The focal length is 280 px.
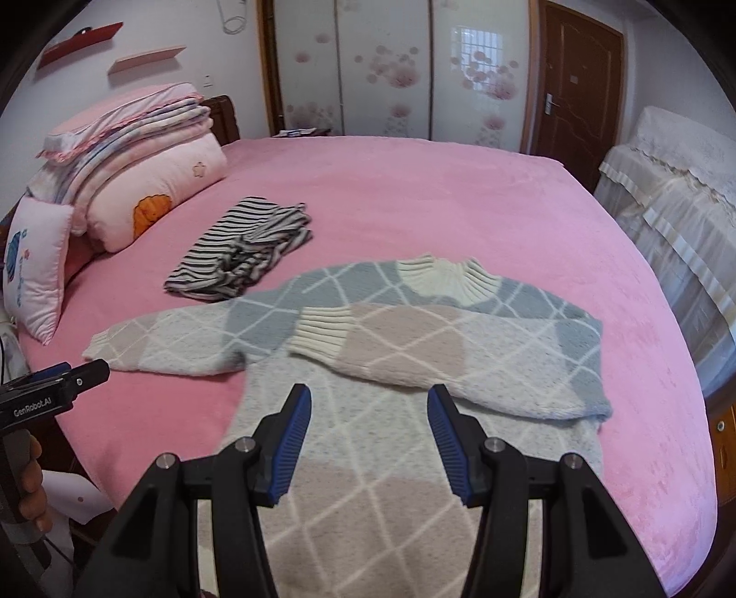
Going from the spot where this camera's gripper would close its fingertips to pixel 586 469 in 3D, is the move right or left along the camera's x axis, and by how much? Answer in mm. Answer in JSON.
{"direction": "right", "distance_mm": 63}

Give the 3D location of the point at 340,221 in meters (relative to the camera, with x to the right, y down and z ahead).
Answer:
(-0.064, -0.212, 0.594)

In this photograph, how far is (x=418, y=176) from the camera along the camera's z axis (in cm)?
79.7

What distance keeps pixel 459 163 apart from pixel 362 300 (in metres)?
0.867

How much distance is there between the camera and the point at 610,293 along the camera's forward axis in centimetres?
39.4

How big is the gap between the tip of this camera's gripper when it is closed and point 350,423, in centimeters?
16.0

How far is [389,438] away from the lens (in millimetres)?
258

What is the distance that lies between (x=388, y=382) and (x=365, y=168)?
835 millimetres

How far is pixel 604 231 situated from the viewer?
0.560m

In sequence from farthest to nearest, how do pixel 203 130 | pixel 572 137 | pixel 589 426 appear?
1. pixel 572 137
2. pixel 203 130
3. pixel 589 426

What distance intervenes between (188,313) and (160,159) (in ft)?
2.323

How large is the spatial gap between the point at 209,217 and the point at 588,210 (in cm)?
116.3

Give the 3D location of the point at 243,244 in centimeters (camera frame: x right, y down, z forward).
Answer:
(-21.1, -12.2, 42.8)

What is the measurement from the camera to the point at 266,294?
0.414 metres

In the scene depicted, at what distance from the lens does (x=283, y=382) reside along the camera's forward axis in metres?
0.307

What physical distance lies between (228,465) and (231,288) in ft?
1.321

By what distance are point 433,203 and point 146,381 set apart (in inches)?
27.39

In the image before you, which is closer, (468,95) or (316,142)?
(316,142)

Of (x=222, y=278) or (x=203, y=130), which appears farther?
(x=203, y=130)

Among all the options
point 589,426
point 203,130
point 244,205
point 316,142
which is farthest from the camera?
point 316,142

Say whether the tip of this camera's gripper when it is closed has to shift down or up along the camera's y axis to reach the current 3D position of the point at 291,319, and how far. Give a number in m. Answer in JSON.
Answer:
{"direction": "up", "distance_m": 0.034}

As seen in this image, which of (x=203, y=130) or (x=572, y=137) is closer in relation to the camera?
(x=203, y=130)

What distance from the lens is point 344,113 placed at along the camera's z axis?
71.65 inches

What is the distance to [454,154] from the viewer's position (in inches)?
41.29

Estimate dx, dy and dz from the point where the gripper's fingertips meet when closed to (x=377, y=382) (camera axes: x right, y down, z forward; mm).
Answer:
(8, 34, 172)

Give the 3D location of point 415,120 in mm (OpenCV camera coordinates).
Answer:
(346, -1477, 1716)

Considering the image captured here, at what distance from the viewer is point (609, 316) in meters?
0.354
